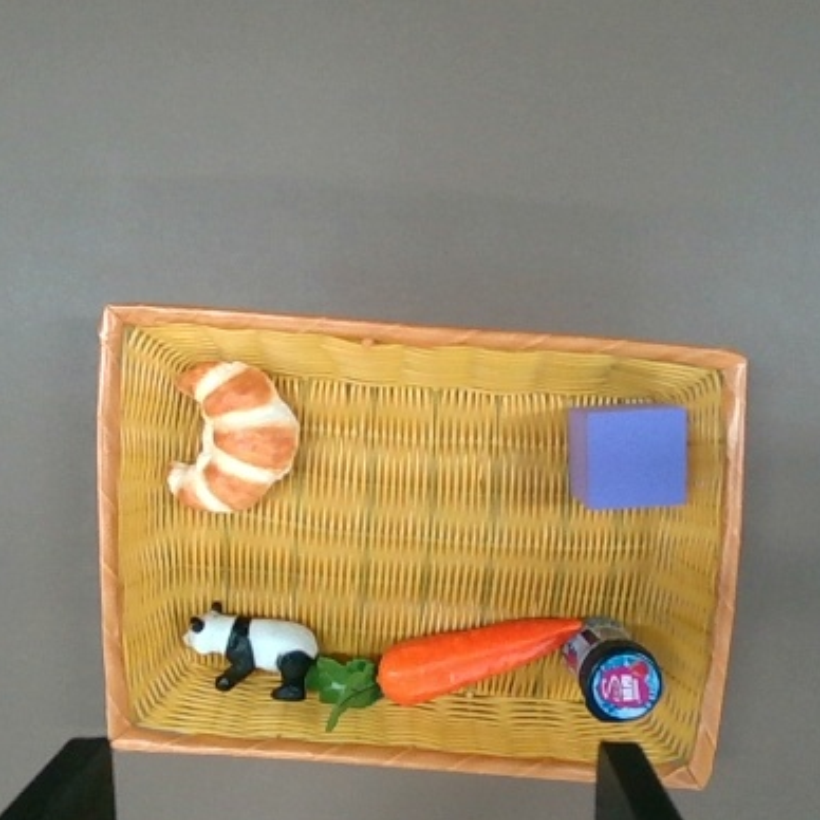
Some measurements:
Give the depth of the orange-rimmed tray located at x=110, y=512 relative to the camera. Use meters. It's about 0.510 meters away.
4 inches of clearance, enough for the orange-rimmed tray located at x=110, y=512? nope
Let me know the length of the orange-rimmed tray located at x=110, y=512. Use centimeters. I make the orange-rimmed tray located at x=110, y=512 about 39.9 centimeters.
